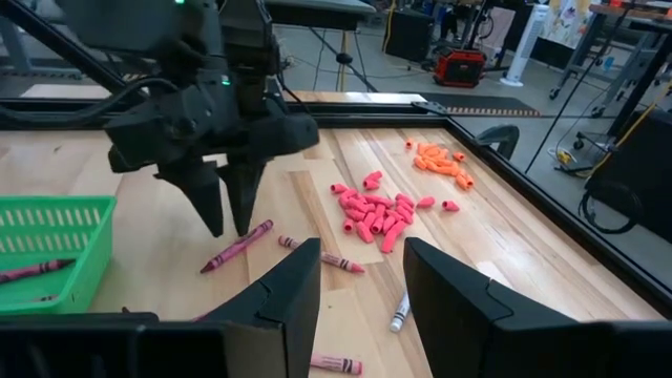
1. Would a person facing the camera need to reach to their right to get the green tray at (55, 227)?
yes
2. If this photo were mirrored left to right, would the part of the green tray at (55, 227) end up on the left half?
no
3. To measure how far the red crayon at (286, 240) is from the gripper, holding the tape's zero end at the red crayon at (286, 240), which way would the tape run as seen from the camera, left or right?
right
